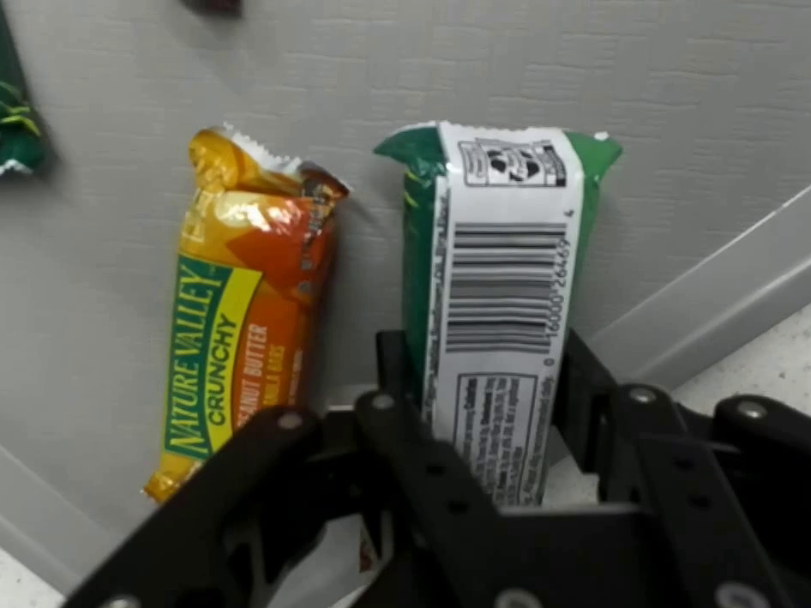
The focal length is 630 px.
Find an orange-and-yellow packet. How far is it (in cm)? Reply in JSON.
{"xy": [255, 247], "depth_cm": 16.4}
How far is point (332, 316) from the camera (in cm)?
19.8
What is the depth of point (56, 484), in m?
0.23
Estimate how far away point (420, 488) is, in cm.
9.2
